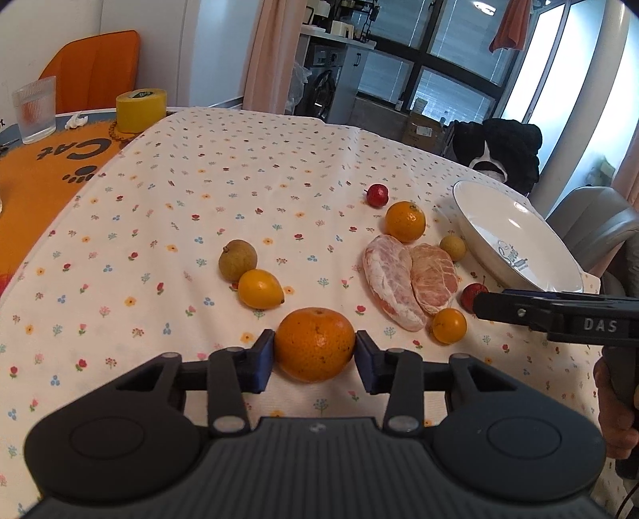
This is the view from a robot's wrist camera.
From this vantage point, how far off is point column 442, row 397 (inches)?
6.5

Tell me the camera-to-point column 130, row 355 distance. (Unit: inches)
5.5

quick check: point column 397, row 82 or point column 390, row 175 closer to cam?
point column 390, row 175

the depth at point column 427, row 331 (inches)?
8.0

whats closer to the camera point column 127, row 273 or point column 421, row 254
point column 127, row 273

